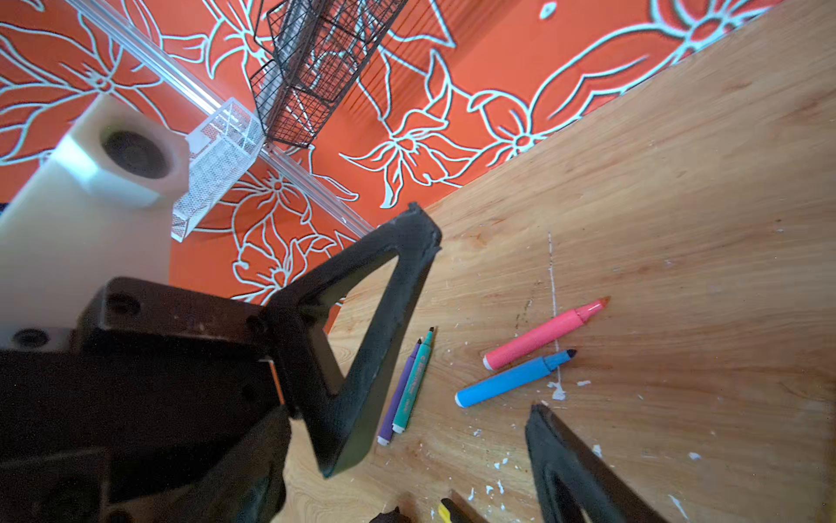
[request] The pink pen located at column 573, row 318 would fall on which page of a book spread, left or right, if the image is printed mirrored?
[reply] left
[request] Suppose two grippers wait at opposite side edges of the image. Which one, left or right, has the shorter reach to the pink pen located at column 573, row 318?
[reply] right
